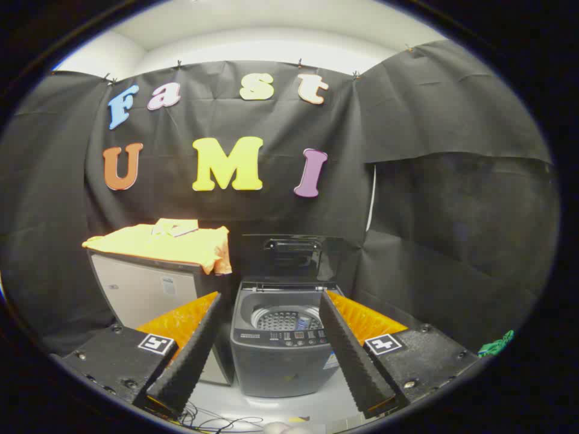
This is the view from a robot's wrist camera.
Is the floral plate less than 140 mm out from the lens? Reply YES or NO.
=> I can't tell, because I don't see any floral plate.
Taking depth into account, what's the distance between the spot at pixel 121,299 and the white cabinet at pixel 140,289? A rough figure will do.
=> 113 mm
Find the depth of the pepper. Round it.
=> I don't see the pepper anywhere in the frame.
